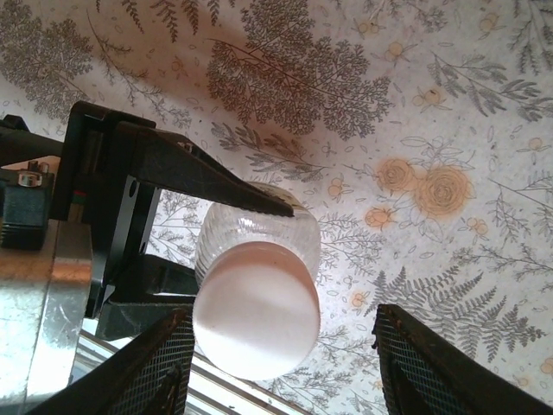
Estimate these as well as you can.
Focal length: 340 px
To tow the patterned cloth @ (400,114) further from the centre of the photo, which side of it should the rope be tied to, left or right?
Right
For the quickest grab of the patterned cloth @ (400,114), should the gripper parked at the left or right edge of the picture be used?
Right
